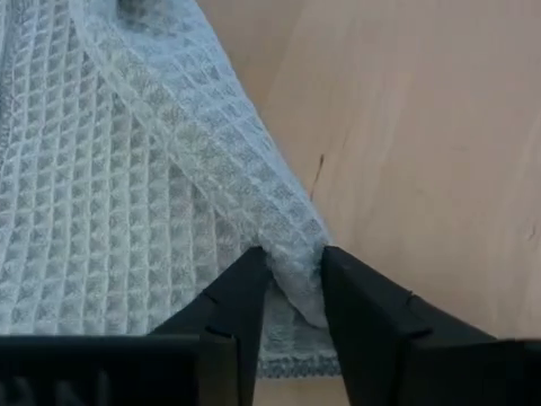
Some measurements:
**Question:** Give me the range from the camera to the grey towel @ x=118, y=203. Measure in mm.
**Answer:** That's 124 millimeters.

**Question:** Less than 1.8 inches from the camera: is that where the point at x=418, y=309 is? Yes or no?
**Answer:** No

